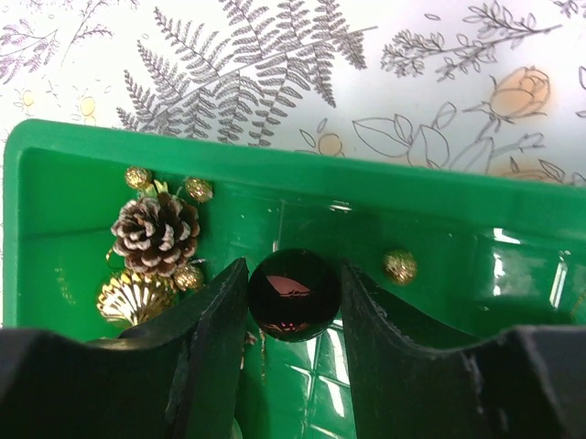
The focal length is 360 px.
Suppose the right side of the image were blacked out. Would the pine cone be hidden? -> no
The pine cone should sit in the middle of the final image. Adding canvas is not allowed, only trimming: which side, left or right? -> right
